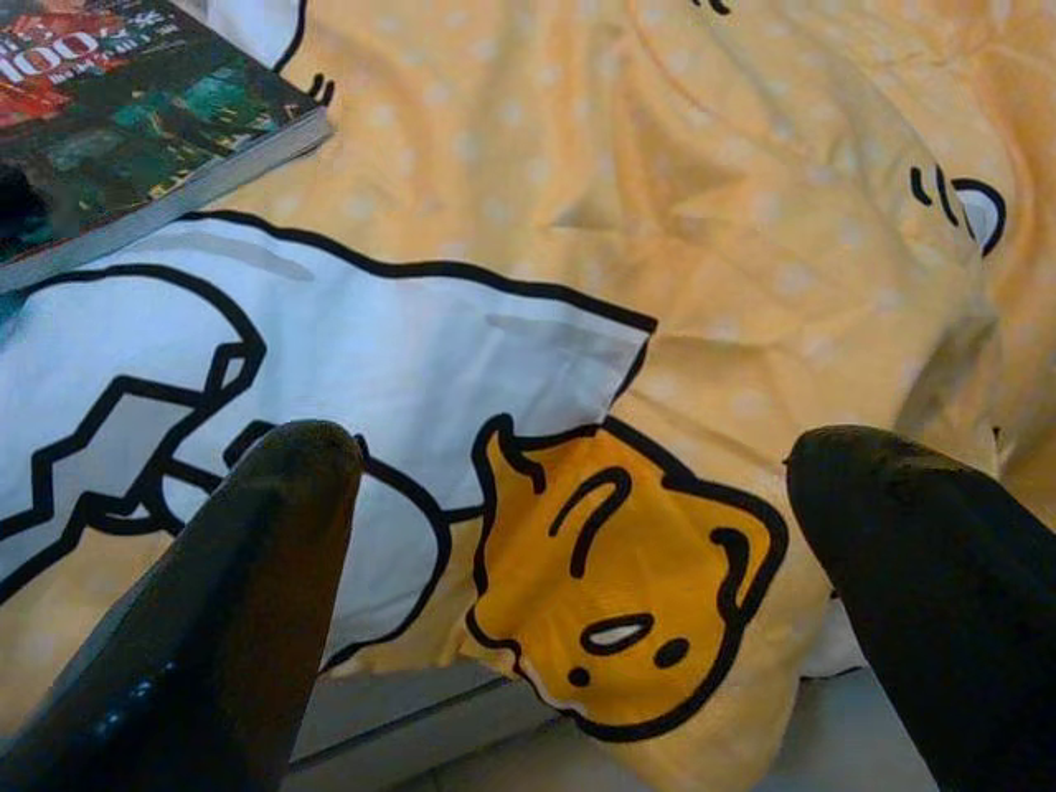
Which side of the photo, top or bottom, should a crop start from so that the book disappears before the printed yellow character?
top
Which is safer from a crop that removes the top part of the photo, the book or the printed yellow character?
the printed yellow character
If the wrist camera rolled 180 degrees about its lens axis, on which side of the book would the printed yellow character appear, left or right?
left
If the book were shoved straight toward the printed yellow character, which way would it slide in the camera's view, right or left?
right
